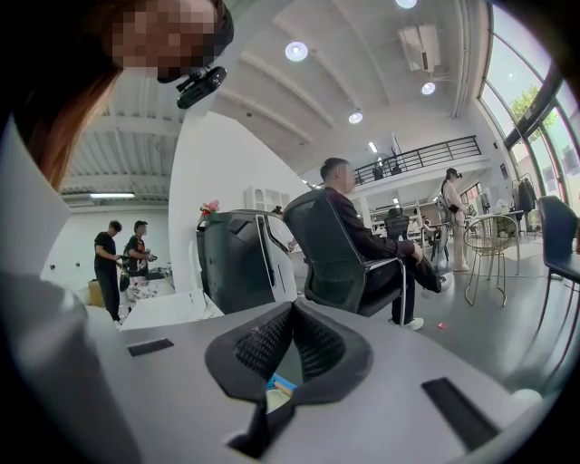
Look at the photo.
Input: What depth does the camera see pixel (386,200) at, in meters? Answer in a sentence.
Output: The depth of pixel (386,200) is 5.67 metres.
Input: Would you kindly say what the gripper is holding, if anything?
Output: Nothing that I can see.
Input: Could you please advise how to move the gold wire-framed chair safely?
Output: Lift it gently by its frame.
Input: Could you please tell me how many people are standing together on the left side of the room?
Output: There are two people standing together on the left.
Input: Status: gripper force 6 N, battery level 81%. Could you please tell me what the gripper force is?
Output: It is 6 N.
Input: i need the depth for the person at (360,227)
Give it in meters. Answer in a sentence.
Output: The distance between the lens and the person at (360,227) is 0.58 metres.
Input: Work out how far pixel (271,121) is from the camera's viewpoint. Give it in meters. Answer in a sentence.
Output: The camera's distance to pixel (271,121) comes out to 4.62 metres.
